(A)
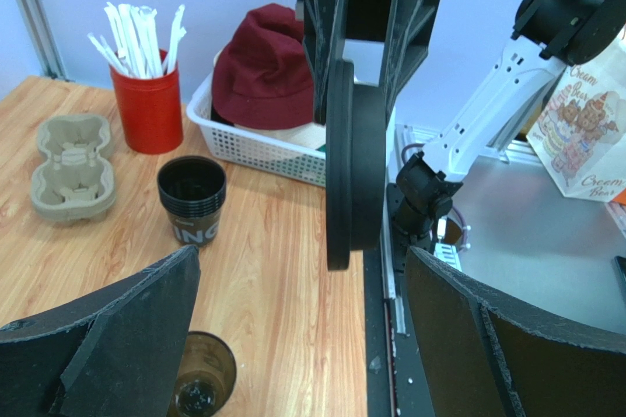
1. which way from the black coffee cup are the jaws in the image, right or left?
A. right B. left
A.
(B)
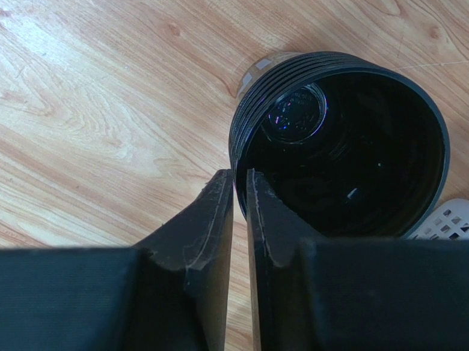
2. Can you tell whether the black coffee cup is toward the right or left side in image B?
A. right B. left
A.
